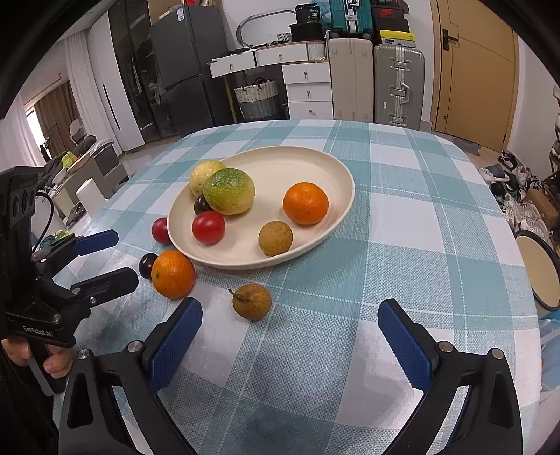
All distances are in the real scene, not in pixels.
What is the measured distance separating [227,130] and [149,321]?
1.518ft

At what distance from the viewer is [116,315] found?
0.156m

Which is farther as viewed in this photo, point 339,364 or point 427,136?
point 427,136

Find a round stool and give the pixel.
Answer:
(539, 270)

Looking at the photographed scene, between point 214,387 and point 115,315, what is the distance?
13.6cm

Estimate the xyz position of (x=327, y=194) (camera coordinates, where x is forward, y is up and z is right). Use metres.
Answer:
(0.225, 0.053, 0.040)

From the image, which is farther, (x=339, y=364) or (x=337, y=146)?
(x=337, y=146)

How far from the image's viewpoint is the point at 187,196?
236 millimetres

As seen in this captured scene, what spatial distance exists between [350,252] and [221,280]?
0.112 meters

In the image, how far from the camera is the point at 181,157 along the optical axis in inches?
15.30

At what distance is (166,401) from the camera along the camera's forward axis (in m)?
0.105

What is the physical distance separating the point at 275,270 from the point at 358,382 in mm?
107

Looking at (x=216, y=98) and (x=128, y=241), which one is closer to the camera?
(x=128, y=241)

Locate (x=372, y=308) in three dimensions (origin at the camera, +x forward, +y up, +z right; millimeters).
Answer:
(141, -47, 59)

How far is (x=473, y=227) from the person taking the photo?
0.568 ft

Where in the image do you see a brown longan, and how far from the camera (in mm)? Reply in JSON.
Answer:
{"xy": [252, 302], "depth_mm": 133}

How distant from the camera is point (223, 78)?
1.433 m

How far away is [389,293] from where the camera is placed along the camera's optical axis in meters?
0.146

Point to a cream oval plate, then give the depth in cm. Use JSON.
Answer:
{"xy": [336, 175], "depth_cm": 22.8}

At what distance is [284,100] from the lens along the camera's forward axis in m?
1.481
